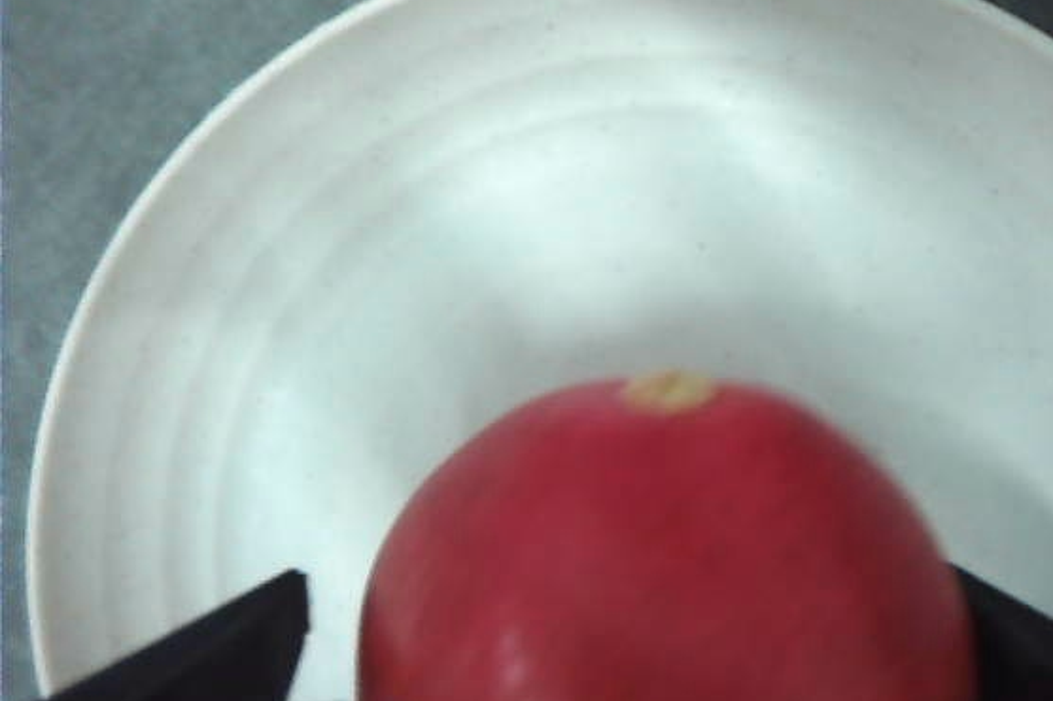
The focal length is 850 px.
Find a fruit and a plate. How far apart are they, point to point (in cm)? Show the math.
Fruit: at (662, 620), depth ≈ 7.9 cm
Plate: at (791, 167), depth ≈ 13.2 cm
Offset in the image plane ≈ 6.0 cm
Depth offset = 13.2 - 7.9 = 5.3 cm
Straight-line distance = √(offset in the image plane² + depth offset²) = √(6.0² + 5.3²) = 8.0 cm
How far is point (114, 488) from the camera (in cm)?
14.0
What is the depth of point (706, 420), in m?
0.094
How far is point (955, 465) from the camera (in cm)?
13.8
